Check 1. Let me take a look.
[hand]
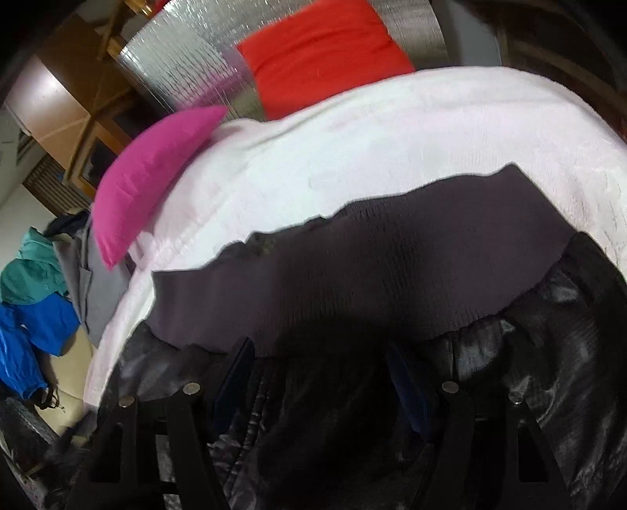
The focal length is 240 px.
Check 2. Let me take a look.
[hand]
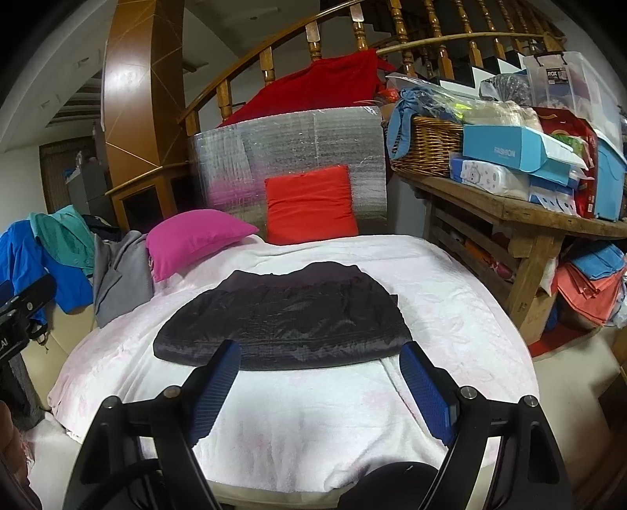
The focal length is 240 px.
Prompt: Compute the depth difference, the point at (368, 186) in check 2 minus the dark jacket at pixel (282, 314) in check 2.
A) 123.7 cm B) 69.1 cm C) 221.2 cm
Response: B

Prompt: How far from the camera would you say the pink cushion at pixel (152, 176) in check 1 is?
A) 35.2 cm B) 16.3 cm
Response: A

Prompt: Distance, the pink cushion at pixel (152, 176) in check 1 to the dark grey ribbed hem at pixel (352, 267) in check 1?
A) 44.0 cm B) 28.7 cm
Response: A

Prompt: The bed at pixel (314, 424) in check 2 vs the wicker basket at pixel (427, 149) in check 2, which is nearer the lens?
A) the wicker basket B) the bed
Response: B

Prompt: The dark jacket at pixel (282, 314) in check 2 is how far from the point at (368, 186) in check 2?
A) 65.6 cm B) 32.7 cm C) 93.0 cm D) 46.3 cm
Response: C

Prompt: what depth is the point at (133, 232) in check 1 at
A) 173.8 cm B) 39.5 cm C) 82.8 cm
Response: B

